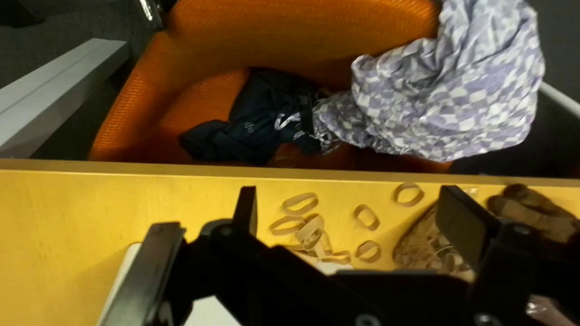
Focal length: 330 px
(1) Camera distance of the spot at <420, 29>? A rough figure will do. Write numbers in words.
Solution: Three hundred forty-three millimetres.
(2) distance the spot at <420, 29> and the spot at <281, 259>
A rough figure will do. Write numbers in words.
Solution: Three hundred twenty-nine millimetres.
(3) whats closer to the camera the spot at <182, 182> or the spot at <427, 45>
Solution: The spot at <427, 45>.
